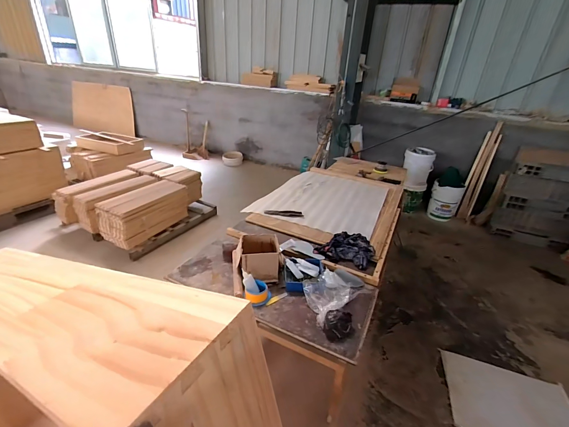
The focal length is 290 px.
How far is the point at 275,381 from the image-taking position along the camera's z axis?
135.9 cm

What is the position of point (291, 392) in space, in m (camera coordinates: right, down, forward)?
(0.033, 0.812, 1.320)

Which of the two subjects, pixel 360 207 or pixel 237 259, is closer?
pixel 237 259

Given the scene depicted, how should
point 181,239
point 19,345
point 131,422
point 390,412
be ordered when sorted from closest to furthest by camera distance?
point 131,422
point 19,345
point 390,412
point 181,239

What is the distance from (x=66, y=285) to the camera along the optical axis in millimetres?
336

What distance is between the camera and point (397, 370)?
62.48 inches

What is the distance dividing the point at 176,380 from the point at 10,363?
0.15 meters

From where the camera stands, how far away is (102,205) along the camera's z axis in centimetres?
208.6

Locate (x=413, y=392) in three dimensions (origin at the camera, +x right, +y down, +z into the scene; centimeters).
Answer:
(65.9, 91.9, 148.6)

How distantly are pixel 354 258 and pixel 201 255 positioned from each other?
2.013 ft

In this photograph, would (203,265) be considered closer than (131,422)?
No

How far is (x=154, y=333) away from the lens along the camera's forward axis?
230 mm

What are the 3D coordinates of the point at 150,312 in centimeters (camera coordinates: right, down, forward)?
(-11.9, 8.8, 25.7)

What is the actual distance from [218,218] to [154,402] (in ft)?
9.12

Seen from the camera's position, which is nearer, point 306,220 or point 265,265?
point 265,265

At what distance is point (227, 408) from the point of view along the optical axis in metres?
0.23

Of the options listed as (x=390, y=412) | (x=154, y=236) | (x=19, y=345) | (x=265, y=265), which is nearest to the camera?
(x=19, y=345)

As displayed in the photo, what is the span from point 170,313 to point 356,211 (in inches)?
54.74

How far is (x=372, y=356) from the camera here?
1.65m

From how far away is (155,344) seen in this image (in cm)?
21.7

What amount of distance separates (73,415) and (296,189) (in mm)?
1609

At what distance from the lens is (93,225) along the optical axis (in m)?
2.21

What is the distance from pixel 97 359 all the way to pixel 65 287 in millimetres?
168
